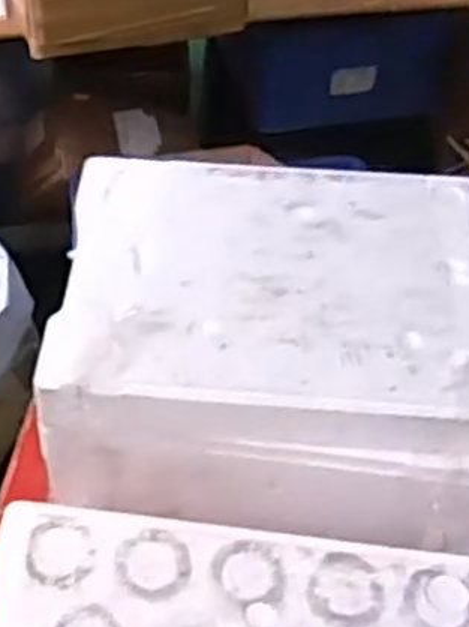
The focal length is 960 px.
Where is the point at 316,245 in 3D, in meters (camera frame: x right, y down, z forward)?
(0.070, -0.059, 0.834)

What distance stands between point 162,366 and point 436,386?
20.5 cm

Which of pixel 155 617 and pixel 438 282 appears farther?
pixel 438 282

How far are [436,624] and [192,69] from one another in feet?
5.072

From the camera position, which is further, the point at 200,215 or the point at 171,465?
the point at 200,215

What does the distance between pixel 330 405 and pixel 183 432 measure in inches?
4.60

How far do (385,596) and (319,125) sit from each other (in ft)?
4.326

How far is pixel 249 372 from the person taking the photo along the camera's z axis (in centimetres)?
73.7

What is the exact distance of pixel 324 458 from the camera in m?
0.746

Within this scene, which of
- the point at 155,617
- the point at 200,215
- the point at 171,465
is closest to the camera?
the point at 155,617

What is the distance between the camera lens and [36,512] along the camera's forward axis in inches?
29.32

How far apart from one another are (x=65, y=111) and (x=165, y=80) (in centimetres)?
43.9

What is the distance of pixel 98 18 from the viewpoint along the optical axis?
4.101ft

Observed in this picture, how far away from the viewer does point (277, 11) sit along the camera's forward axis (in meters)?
1.403

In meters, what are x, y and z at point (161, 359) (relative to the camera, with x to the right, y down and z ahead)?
(-0.057, 0.035, 0.739)

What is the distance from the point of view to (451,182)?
0.903m

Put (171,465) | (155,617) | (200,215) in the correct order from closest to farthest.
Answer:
(155,617) < (171,465) < (200,215)

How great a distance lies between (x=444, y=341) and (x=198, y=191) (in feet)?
0.865

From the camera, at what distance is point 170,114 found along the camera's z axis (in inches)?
84.48

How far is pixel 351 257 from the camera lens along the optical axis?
82.2 centimetres

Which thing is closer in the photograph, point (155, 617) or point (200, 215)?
point (155, 617)

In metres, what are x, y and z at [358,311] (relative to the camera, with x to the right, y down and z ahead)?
(0.099, -0.003, 0.782)

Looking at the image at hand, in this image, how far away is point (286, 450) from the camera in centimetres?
74.6
